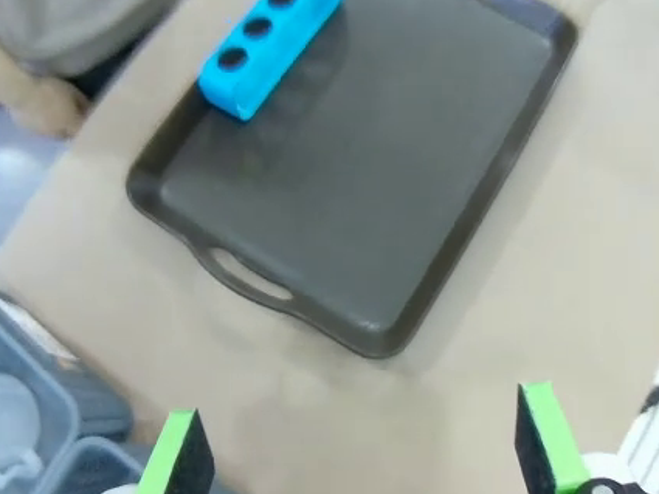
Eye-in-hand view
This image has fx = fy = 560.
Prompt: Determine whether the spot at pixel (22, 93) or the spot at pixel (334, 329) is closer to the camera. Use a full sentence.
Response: Between the spot at pixel (22, 93) and the spot at pixel (334, 329), the one that comes first in depth is the spot at pixel (334, 329).

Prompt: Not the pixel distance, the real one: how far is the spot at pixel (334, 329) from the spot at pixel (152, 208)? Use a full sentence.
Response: A straight line from the spot at pixel (334, 329) to the spot at pixel (152, 208) would be 0.193 metres long.

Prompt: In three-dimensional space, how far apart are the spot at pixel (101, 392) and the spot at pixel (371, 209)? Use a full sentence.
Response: Going straight from the spot at pixel (101, 392) to the spot at pixel (371, 209) covers 0.279 metres.

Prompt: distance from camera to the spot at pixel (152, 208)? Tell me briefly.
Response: The spot at pixel (152, 208) sits 0.485 metres from the camera.

